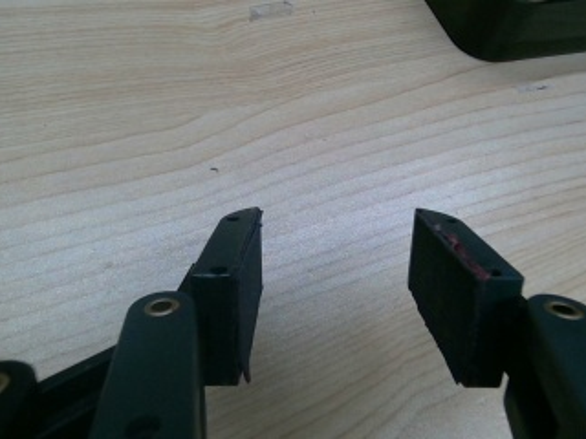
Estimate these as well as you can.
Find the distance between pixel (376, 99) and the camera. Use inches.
6.6
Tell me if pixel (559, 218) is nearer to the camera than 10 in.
yes
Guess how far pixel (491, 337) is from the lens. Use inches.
2.8
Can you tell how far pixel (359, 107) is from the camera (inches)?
6.4
